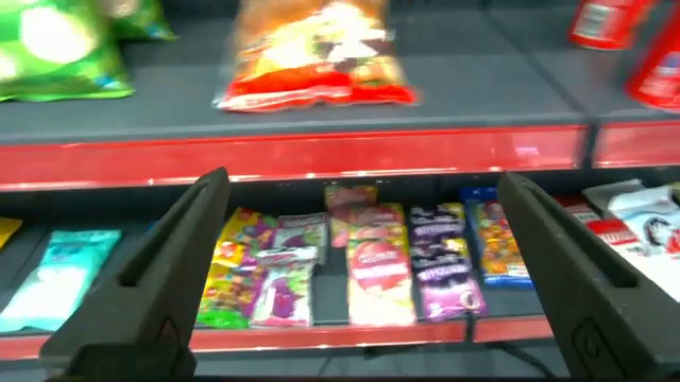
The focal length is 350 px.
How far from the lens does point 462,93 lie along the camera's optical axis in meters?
0.342

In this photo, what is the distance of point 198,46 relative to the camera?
436 mm

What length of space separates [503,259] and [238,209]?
535 mm

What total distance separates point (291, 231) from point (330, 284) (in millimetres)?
142

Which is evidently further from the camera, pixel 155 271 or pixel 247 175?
pixel 247 175

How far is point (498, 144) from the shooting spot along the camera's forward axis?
0.310 metres

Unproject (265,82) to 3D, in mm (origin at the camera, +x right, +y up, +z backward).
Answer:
(-68, 107, -324)

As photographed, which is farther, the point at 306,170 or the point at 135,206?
the point at 135,206

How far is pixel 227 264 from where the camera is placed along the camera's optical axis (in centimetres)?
66.7

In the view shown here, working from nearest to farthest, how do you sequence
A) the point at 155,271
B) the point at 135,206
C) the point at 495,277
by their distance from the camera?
1. the point at 155,271
2. the point at 495,277
3. the point at 135,206

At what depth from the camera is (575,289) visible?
84mm

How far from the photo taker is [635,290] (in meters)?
0.076

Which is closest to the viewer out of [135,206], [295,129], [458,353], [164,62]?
[295,129]

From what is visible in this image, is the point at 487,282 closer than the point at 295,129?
No

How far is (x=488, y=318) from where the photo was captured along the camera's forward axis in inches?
23.62

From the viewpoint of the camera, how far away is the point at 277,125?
1.013 ft

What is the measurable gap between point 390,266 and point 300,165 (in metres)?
0.384

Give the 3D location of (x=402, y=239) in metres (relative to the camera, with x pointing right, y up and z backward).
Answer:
(0.121, -0.079, -0.675)

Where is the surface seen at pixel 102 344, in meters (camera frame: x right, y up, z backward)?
(-0.043, -0.026, -0.063)

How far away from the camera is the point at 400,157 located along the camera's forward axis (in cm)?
31.1

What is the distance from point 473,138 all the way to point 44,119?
39.5 centimetres

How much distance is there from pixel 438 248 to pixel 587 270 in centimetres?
62.1

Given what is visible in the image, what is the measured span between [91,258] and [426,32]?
0.685 meters
